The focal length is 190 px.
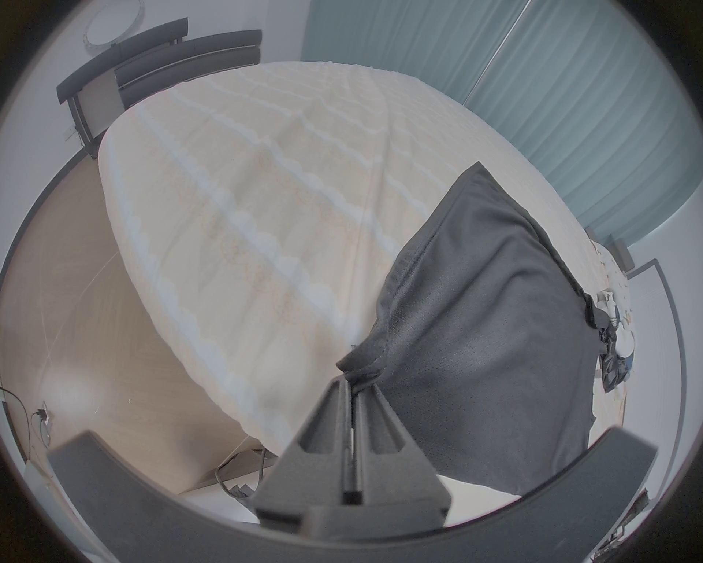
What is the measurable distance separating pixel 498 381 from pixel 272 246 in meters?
0.215

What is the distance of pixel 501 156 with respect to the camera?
428mm

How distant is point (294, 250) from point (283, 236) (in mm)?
14

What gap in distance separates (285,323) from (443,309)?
0.113 meters

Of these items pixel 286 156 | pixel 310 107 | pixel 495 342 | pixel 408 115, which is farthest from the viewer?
pixel 408 115

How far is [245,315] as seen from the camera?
106mm

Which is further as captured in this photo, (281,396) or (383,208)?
(383,208)

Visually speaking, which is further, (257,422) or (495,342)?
(495,342)

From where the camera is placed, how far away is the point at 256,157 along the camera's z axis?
0.504ft

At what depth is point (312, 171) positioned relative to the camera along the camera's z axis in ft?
0.535

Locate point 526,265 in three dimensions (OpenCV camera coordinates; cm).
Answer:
(22.4, -2.0, 18.9)

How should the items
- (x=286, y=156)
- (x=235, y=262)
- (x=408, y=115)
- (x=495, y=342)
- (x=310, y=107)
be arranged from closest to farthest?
(x=235, y=262) < (x=495, y=342) < (x=286, y=156) < (x=310, y=107) < (x=408, y=115)

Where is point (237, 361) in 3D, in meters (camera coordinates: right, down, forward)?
(-0.067, 0.048, 0.097)

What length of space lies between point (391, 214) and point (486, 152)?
1.563 ft

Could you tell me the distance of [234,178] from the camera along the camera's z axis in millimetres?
138

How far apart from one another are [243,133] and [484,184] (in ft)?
1.108

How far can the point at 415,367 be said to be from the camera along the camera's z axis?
11.8cm

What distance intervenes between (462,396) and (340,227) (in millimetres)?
162

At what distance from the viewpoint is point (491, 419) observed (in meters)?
0.115

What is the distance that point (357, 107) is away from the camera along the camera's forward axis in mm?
253

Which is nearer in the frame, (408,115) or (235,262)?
(235,262)

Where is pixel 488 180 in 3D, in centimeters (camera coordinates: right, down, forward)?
(23.1, -17.0, 25.2)

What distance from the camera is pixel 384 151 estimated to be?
0.672 feet
